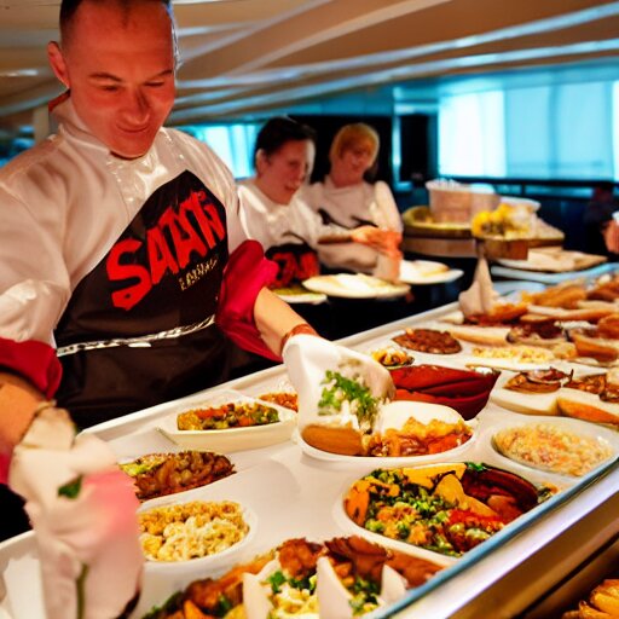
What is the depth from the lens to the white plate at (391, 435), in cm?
150.9
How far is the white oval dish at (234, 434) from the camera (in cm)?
157.6
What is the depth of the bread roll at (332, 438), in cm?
152.1
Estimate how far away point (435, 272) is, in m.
3.203
